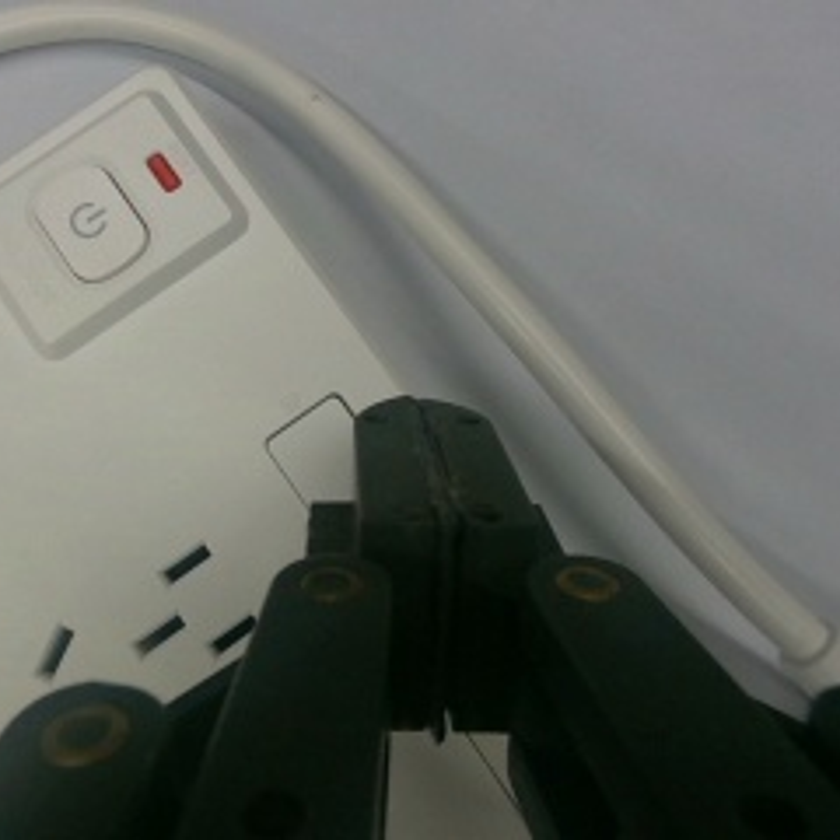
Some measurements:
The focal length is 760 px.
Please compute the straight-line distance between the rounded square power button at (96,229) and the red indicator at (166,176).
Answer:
1.4 cm
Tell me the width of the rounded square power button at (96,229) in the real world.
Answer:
Around 1.3 cm across.
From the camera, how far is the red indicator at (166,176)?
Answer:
Close to 11.8 cm.
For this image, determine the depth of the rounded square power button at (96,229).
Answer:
That's 11.7 cm.
